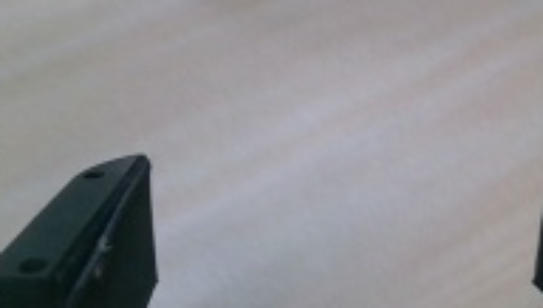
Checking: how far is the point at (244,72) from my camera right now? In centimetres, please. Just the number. 17.5
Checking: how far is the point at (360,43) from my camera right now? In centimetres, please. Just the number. 18.4
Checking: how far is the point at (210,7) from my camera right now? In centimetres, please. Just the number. 18.3
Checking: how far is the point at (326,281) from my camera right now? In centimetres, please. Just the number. 15.2
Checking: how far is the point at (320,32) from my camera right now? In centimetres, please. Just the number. 18.4
